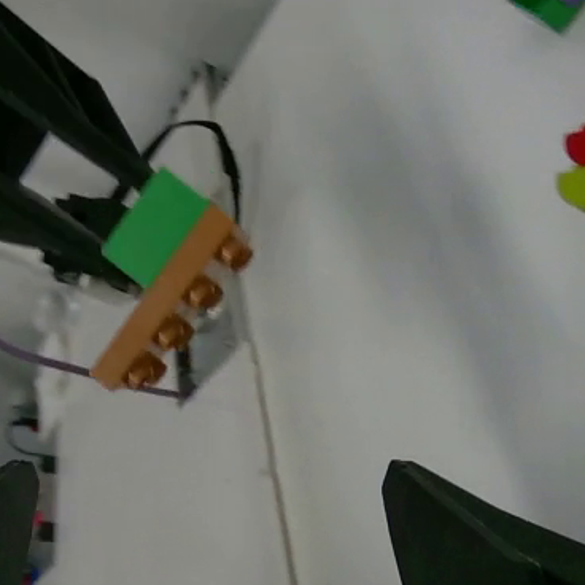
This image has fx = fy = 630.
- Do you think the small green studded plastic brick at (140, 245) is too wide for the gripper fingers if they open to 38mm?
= no
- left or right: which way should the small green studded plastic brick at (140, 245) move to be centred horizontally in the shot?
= right
